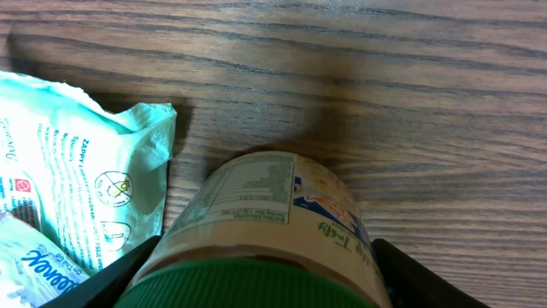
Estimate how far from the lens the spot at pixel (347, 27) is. It's about 9.1 cm away.
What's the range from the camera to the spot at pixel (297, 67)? 9.7 cm.
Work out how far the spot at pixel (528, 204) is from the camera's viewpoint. Estimated at 10.4 cm.
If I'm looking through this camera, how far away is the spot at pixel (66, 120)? 8.4 cm or so.
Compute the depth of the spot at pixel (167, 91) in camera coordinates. Depth: 10.6 cm.
